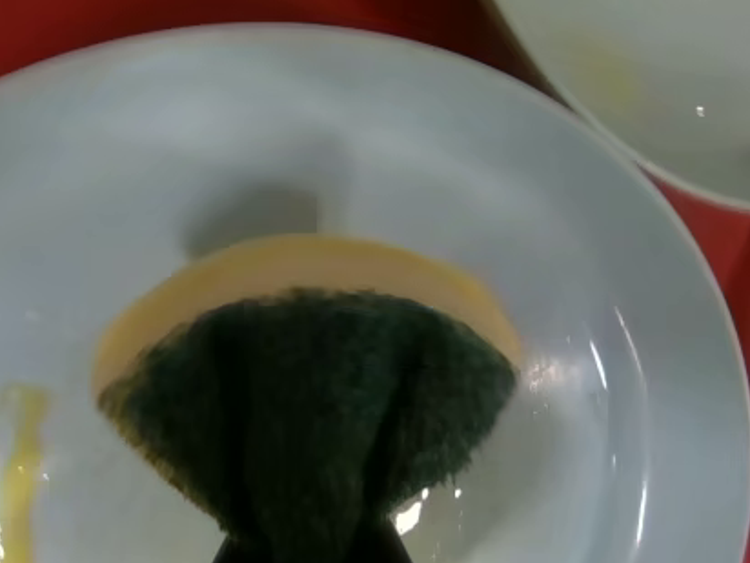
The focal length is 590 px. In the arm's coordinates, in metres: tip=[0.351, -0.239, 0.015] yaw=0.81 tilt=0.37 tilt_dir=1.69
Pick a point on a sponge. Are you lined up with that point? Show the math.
Sponge: pixel (303, 392)
Going straight down, the gripper lands at: (287, 439)
Gap right in the picture ≈ -0.004 m
Gap up in the picture ≈ 0.020 m
Picture right, in the arm's axes = (cos(yaw), sin(yaw)) = (cos(0.81), sin(0.81)) = (0.689, 0.724)
Picture up, in the arm's axes = (-sin(yaw), cos(yaw)) = (-0.724, 0.689)
Move = gap right × picture right + gap up × picture up = -0.004 × (0.689, 0.724) + 0.020 × (-0.724, 0.689) = (-0.017, 0.011) m
Goal = tip + move = (0.351, -0.239) + (-0.017, 0.011) = (0.334, -0.228) m
Length of the move = √((-0.017)² + 0.011²) = 0.02025 m
Lined up (within 0.02 m)? 0.02025 ≥ 0.02, so no
